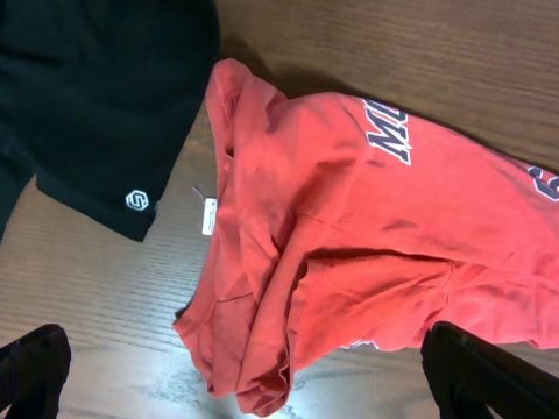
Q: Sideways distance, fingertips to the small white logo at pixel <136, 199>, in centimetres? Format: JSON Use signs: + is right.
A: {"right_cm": -9.3}
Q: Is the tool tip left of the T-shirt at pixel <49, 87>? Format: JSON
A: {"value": false}
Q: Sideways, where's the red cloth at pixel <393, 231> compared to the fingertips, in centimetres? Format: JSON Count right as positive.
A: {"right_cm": 12.0}
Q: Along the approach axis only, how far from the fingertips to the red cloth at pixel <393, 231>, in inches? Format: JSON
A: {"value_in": 7.9}
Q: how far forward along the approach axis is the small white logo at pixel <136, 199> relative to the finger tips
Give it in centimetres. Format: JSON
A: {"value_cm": 21.9}
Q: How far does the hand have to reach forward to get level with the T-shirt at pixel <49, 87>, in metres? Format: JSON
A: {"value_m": 0.243}
